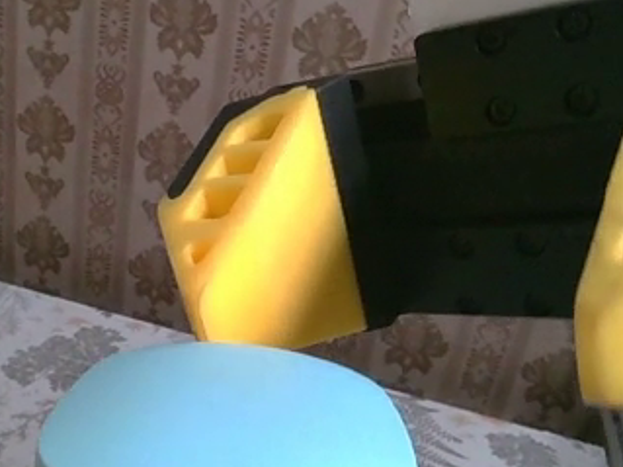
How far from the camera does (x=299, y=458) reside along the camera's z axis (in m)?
0.073

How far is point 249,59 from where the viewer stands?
0.724 m

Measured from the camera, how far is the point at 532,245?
0.176 metres

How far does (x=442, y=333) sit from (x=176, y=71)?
367mm

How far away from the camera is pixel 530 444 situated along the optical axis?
0.696 m

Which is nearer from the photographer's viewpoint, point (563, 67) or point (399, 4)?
point (563, 67)

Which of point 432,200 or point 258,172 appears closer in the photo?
point 258,172

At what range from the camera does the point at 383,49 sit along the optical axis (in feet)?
2.295

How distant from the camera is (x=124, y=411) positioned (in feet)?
0.257

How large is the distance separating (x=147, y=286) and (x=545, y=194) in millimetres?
698

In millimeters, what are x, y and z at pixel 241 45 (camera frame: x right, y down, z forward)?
(-67, -174, 721)

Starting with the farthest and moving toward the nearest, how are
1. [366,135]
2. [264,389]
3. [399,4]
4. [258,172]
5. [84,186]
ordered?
[84,186] > [399,4] > [366,135] > [258,172] > [264,389]

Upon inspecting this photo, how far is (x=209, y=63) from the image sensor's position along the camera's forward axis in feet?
2.404

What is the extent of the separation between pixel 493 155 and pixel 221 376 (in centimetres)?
10.7

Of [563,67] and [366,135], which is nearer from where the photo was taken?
[563,67]

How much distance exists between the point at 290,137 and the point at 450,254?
0.053 metres

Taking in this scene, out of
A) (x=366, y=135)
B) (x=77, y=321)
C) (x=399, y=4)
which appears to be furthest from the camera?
(x=77, y=321)

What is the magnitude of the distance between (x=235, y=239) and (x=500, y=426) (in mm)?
628

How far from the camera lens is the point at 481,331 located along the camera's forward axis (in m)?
0.767

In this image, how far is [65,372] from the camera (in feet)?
2.165

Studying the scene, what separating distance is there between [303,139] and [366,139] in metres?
0.041

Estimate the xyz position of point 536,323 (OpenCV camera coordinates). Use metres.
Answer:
(0.210, 0.087, 0.753)

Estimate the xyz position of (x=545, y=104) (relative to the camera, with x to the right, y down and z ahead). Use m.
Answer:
(0.047, -0.026, 0.165)
